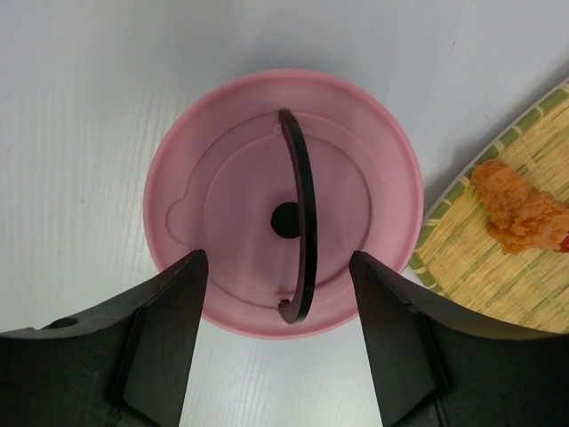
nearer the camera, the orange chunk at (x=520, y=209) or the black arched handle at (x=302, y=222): the black arched handle
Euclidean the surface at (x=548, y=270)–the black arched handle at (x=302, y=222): 227 millimetres
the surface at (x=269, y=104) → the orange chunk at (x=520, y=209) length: 159 millimetres
